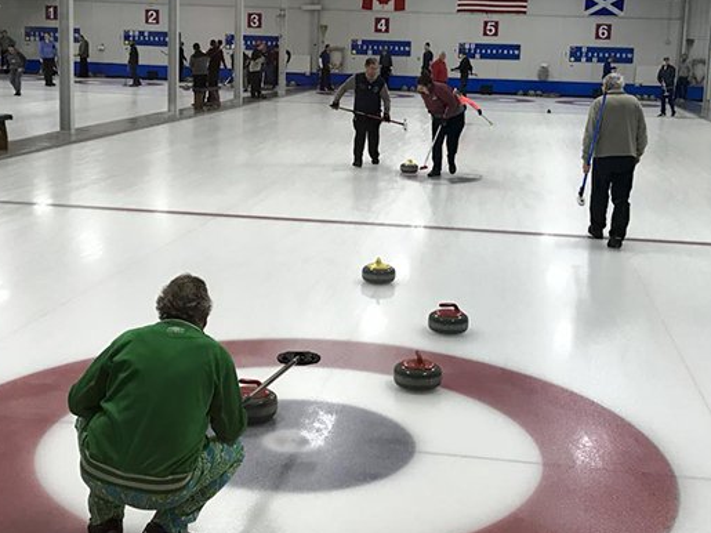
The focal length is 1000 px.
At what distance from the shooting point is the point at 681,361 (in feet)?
20.0

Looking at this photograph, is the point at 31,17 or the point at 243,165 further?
the point at 31,17

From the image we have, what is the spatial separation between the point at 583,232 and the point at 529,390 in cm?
518

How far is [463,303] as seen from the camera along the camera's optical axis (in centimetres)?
734

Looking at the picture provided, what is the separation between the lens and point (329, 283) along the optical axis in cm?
778

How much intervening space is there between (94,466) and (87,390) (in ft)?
0.81

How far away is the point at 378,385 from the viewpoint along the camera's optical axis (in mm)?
5407

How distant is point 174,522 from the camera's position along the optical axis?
343cm

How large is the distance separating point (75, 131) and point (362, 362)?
45.9 feet

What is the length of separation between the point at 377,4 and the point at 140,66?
36.1 feet

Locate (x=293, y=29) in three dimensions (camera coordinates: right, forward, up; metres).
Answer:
(-2.54, 41.02, 9.68)

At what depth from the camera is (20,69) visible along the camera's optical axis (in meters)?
28.1

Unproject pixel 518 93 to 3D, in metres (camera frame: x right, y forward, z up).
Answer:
(6.54, 40.09, 6.95)

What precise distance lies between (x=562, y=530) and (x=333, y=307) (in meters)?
3.50

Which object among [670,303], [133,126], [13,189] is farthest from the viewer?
[133,126]

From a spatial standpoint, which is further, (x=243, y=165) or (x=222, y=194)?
(x=243, y=165)

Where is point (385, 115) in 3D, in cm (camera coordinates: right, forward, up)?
(45, 1468, 222)

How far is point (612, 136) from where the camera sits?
359 inches

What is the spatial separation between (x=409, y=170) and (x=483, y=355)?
8.61m

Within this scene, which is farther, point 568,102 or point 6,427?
point 568,102

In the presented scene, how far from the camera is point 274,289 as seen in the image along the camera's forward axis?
24.7ft

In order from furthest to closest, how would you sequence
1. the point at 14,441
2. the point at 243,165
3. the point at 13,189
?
the point at 243,165
the point at 13,189
the point at 14,441

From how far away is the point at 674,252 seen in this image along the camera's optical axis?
30.9 ft
